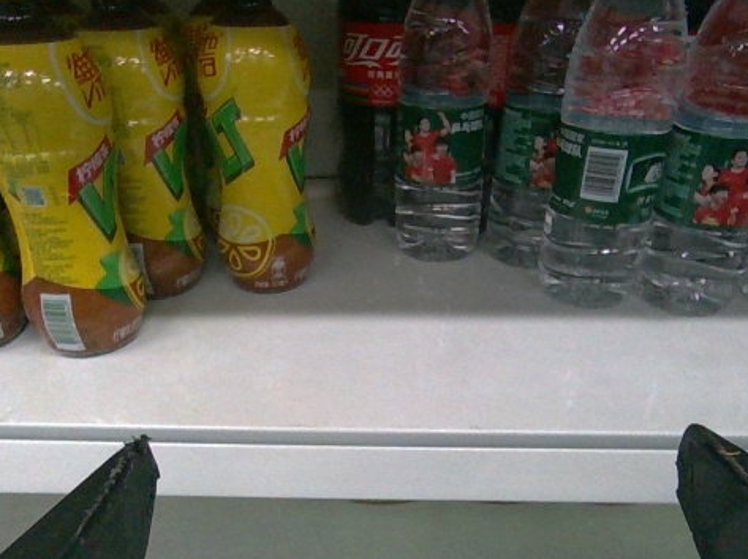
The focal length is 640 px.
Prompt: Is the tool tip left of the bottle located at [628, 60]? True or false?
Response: True

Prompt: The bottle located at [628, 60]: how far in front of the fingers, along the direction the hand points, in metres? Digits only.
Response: 0.298

